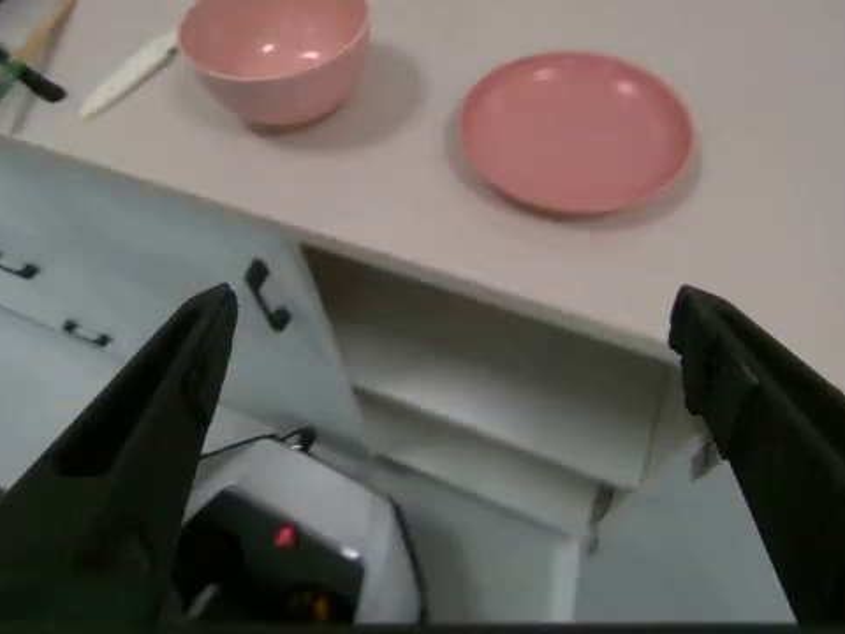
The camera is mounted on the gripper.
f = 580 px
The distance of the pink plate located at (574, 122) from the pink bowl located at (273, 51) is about 26.1 cm.
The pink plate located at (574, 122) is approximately 16.7 cm in width.
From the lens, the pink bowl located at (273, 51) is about 49.2 cm away.
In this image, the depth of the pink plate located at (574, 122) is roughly 45.1 cm.
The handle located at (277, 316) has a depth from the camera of 57.6 cm.
